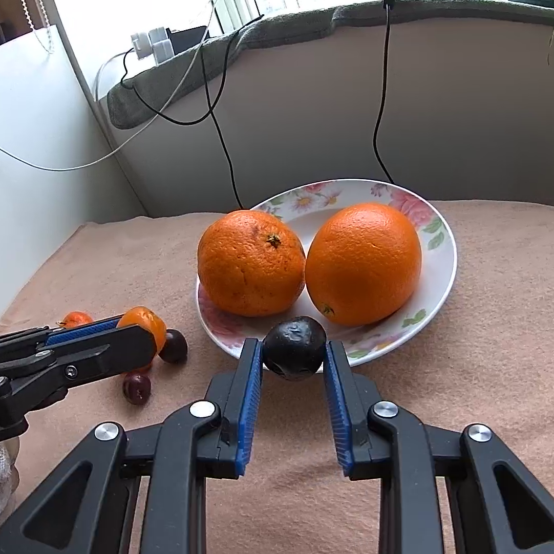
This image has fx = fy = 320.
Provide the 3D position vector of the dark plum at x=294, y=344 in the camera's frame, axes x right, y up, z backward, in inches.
(0.1, -1.1, -4.4)
